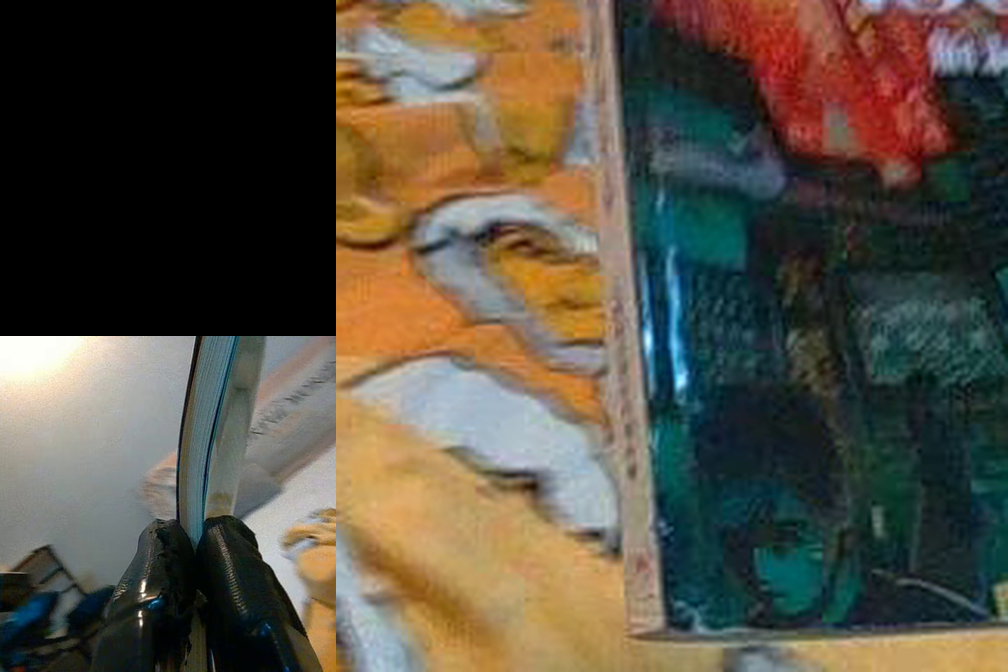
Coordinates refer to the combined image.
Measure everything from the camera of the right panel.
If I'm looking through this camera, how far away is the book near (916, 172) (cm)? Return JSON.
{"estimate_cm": 25.6}
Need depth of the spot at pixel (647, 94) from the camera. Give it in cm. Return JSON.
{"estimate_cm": 24.9}
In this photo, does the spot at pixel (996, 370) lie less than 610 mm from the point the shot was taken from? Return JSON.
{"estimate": true}
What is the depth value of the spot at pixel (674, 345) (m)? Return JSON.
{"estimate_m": 0.235}
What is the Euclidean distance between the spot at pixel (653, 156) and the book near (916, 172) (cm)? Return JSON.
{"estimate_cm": 5.4}
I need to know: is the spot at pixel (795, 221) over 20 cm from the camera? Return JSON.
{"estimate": true}
